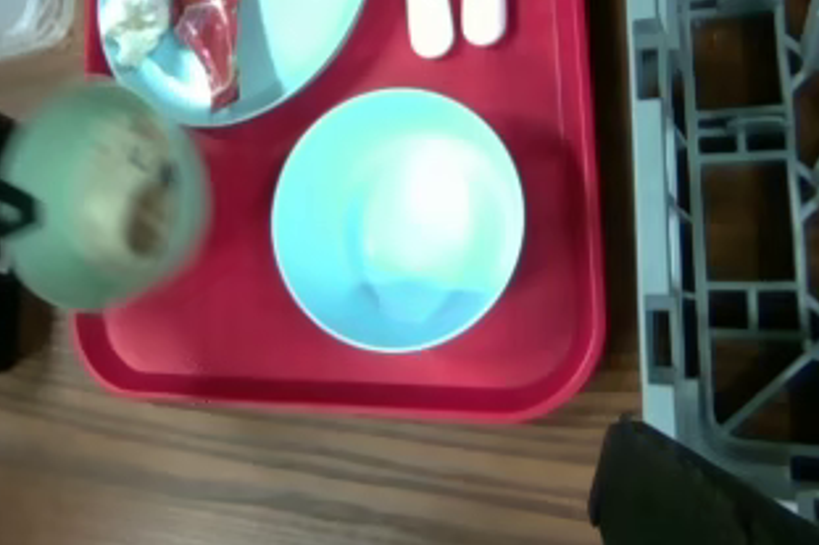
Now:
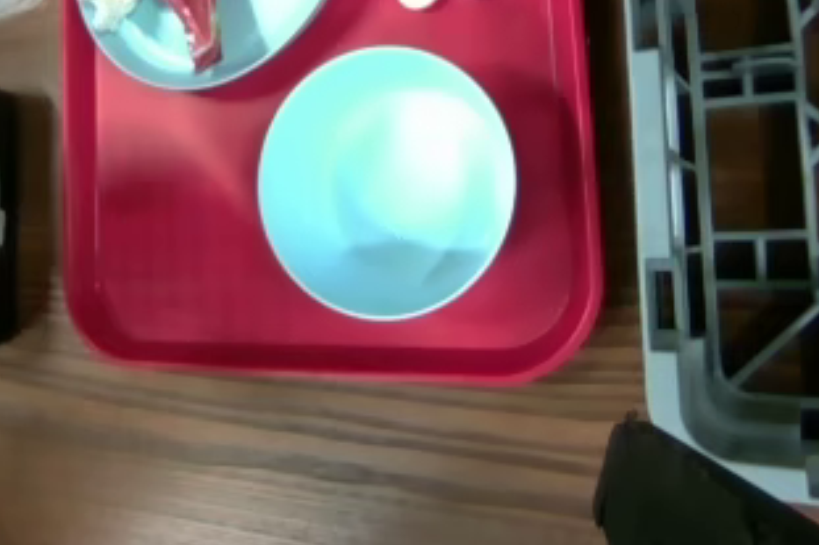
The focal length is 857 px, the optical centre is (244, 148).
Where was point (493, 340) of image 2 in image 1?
[495, 380]
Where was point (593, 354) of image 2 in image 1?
[592, 398]
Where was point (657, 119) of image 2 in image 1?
[658, 166]
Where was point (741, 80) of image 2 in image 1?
[735, 137]
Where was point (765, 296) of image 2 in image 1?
[756, 346]
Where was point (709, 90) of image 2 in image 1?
[705, 146]
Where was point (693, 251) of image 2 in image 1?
[689, 297]
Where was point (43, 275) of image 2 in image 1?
[45, 306]
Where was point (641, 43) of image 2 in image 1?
[644, 93]
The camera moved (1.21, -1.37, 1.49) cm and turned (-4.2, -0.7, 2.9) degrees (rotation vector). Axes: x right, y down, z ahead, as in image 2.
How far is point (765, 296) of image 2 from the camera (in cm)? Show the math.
Match in image 1: (756, 346)
Lens distortion: small
Corrected for the turn = (756, 346) rotated by (4.2, 0.7, -2.9) degrees = (771, 256)
Parallax in y = 256 - 296 = -40 px
Pixels from centre = 256 - 148 = 108 px
Depth = (focal length * move down - pixels from centre * move ahead) / parallax = (857 * (-1.37) - 108 * 1.49) / (-40) = (-1174.09 - 160.92) / (-40) = -1335.01 / (-40) = 33.4 cm
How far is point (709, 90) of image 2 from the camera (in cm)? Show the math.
Match in image 1: (705, 146)
Lens distortion: small
Corrected for the turn = (705, 146) rotated by (4.2, 0.7, -2.9) degrees = (718, 59)
Parallax in y = 59 - 90 = -31 px
Pixels from centre = 59 - 148 = -89 px
Depth = (focal length * move down - pixels from centre * move ahead) / parallax = (857 * (-1.37) - (-89) * 1.49) / (-31) = (-1174.09 - (-132.61)) / (-31) = -1041.48 / (-31) = 33.6 cm
